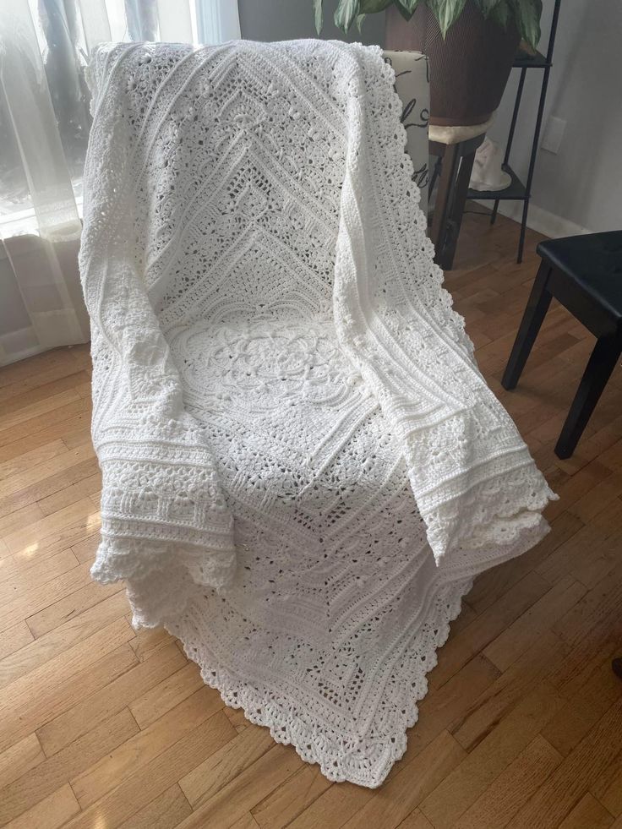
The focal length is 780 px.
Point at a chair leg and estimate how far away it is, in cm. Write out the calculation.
Pixel: (528, 328)
Opposite edges: (508, 389), (548, 267)
Apparent size = sqrt((548 - 508)^2 + (389 - 267)^2) = 128 px
True size: about 32.0 cm
Distance from the camera = focal length * true size / apparent size = 780 * 32.0 / 128 = 195.0 cm
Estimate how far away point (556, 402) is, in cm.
203.8
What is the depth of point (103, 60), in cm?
146.9
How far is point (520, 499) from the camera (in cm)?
137.6
